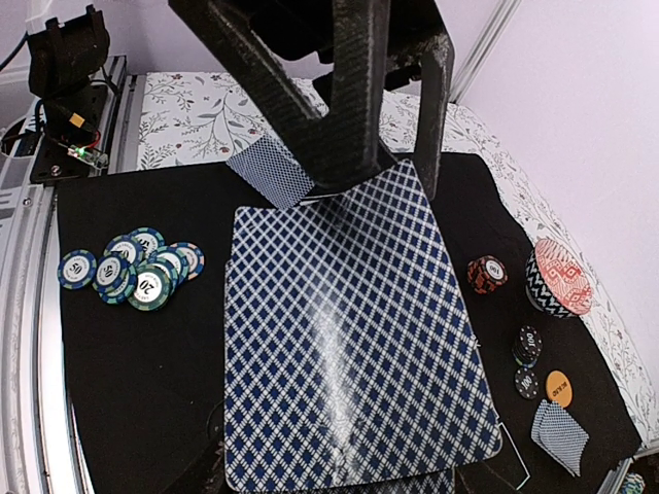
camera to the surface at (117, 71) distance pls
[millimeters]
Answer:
around 440 mm
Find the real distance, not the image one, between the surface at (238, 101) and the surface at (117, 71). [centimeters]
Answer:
around 21.7 cm
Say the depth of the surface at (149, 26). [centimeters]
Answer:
around 44.6 cm
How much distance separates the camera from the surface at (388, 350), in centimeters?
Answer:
around 7.6 cm
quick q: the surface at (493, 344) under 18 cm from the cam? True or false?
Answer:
false
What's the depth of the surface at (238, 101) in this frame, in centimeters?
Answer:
around 47.3 cm
